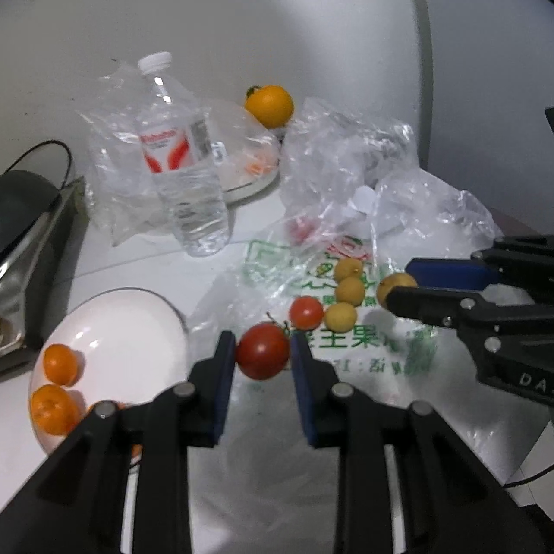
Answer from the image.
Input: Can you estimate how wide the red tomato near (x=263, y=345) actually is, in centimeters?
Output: About 2.5 cm.
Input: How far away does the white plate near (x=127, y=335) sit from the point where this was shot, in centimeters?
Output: About 22.1 cm.
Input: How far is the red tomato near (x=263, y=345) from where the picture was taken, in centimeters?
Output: About 11.3 cm.
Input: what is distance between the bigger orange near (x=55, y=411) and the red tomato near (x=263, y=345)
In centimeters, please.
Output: About 17.7 cm.
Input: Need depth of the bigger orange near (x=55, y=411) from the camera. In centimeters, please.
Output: About 13.6 cm.
